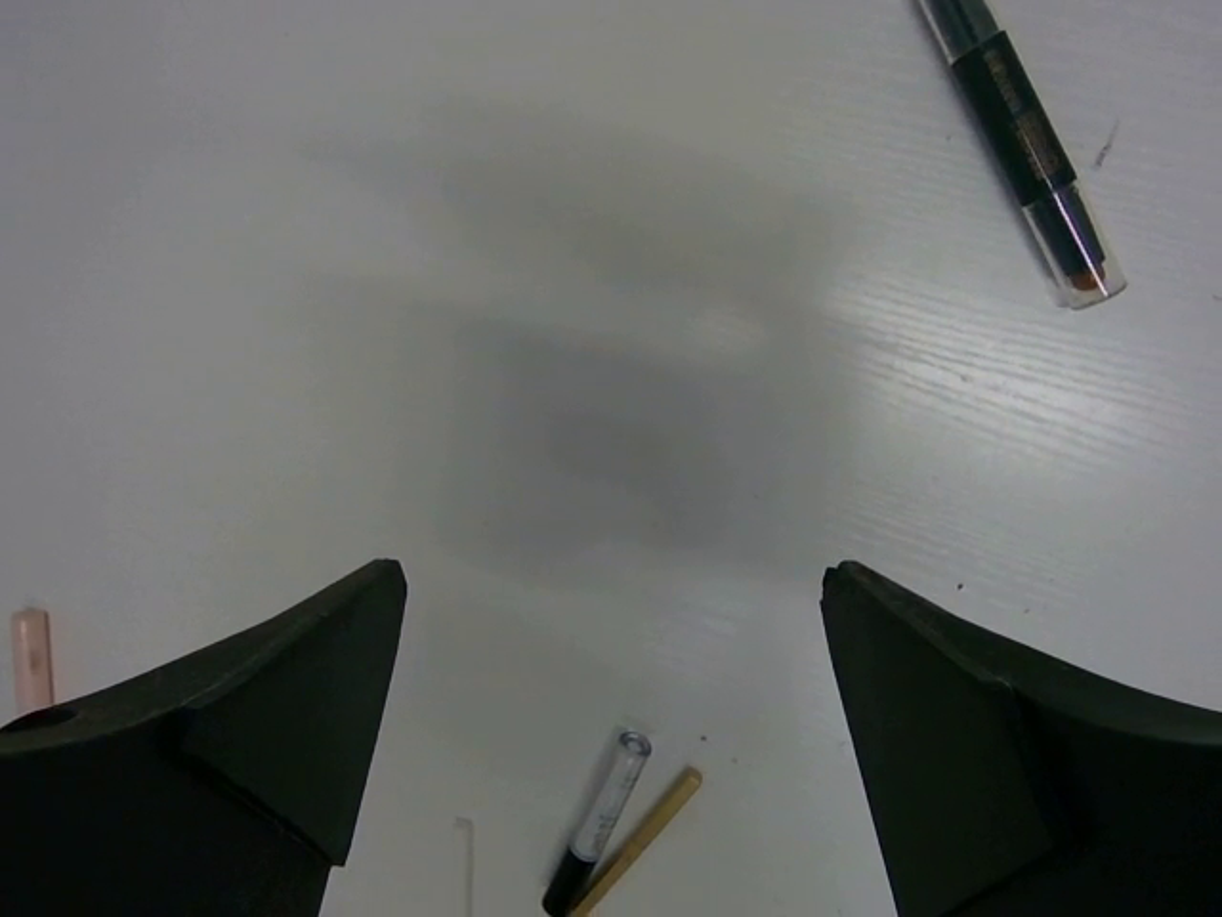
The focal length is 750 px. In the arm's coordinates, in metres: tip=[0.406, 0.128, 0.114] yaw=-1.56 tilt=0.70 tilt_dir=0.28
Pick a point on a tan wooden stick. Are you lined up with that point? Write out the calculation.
Tan wooden stick: pixel (690, 782)
Where the gripper would land if lowered straight down: (692, 462)
Offset right in the image ≈ 0.001 m
Offset up in the image ≈ -0.129 m
Image right, in the arm's axes = (cos(yaw), sin(yaw)) = (cos(-1.56), sin(-1.56)) = (0.011, -1.000)
Image up, in the arm's axes = (-sin(yaw), cos(yaw)) = (1.000, 0.011)
Move = offset right × image right + offset up × image up = 0.001 × (0.011, -1.000) + (-0.129) × (1.000, 0.011) = (-0.129, -0.002) m
Target = tip + move = (0.406, 0.128) + (-0.129, -0.002) = (0.277, 0.126) m
Distance to move = √((-0.129)² + (-0.002)²) = 0.129 m
Lined up (within 0.02 m)? 0.129 ≥ 0.02, so no
